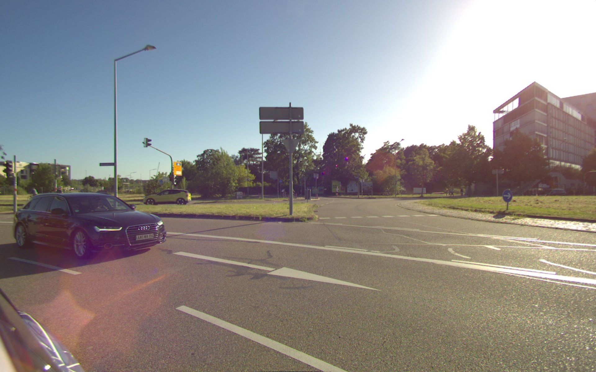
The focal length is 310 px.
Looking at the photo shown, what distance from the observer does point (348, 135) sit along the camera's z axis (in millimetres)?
68356

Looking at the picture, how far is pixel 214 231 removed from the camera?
10810 mm

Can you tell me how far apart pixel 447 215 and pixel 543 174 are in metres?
56.5

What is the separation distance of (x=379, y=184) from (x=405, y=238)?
69.5 meters

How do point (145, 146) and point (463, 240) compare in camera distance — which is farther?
point (145, 146)

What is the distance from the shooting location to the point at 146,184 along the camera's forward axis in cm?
4080

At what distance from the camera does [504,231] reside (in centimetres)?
905

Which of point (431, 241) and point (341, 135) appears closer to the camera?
point (431, 241)

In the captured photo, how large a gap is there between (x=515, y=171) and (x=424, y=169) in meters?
15.3

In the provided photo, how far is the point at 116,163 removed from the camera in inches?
787

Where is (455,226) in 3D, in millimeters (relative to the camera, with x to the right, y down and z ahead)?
(5461, 1351, 10446)

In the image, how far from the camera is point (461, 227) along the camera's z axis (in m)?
10.1

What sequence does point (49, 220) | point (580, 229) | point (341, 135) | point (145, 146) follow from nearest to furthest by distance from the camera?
point (49, 220) → point (580, 229) → point (145, 146) → point (341, 135)

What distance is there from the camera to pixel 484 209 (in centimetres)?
1508

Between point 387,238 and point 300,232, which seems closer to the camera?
point 387,238

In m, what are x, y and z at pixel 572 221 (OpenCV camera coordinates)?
(9.29, 1.20, 10.32)

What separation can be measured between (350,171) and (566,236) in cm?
6195

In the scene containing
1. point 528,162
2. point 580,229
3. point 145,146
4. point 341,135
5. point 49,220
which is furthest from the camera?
point 341,135

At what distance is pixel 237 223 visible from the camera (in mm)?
12568

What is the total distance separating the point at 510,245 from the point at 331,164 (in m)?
62.4

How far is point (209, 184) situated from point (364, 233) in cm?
3672

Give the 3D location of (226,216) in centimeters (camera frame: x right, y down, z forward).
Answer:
(-310, 142, 1431)

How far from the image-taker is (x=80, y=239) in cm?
704
